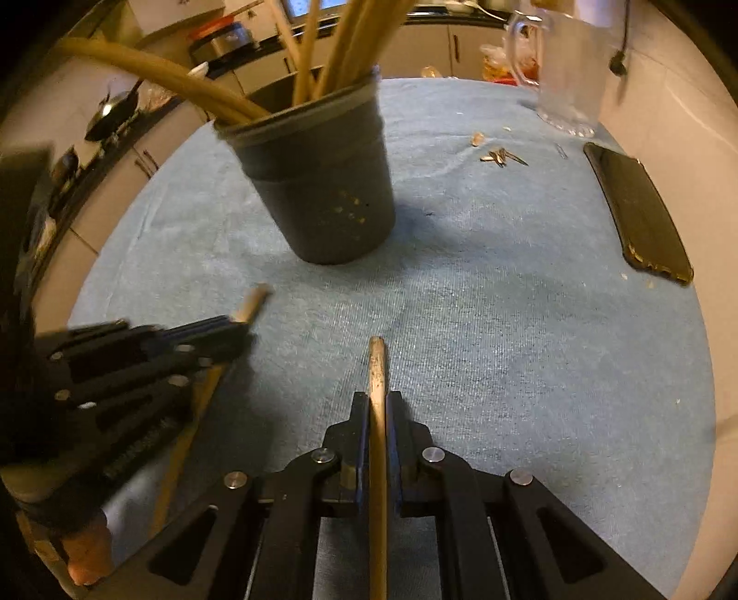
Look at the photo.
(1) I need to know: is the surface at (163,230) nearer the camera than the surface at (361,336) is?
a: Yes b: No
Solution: b
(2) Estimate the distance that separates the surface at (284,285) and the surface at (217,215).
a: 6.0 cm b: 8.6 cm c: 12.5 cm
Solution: c
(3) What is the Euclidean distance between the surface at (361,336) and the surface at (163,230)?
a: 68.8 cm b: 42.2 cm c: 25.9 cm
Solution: c
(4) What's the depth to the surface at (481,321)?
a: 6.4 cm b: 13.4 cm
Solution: b
